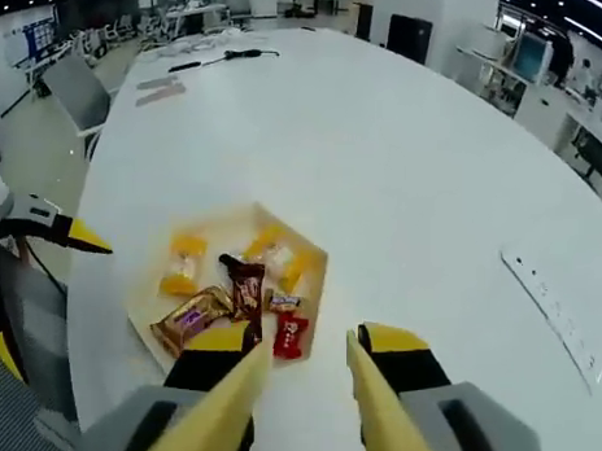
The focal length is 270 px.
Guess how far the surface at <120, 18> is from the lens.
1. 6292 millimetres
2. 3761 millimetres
2.
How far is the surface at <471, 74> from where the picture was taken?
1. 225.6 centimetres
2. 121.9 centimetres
1.
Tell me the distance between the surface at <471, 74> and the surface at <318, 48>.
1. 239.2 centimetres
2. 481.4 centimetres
1.
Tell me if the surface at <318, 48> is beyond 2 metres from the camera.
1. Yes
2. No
2.
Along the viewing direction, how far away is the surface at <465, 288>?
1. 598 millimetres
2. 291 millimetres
2.
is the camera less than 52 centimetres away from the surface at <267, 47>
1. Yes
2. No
2.
